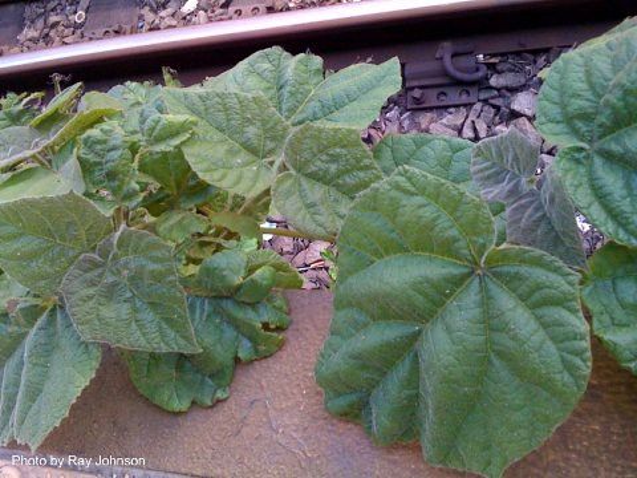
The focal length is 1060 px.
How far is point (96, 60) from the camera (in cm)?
144.3
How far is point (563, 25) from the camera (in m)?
1.243
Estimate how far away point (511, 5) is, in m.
1.220
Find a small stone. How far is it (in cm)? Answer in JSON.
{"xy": [508, 80], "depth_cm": 125.2}
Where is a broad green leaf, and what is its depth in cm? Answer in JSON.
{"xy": [216, 355], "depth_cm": 80.9}
